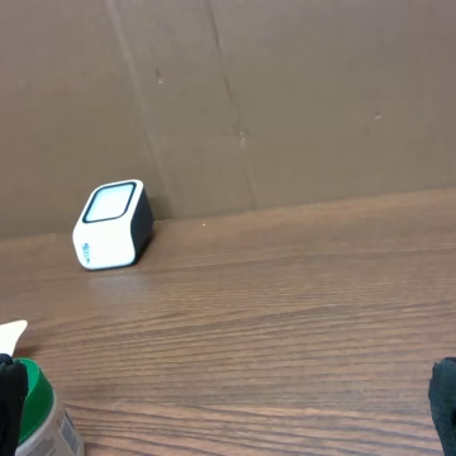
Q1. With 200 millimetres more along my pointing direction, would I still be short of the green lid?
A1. no

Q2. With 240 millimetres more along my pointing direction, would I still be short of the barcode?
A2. no

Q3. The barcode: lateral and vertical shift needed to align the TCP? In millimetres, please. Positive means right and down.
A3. -119, 183

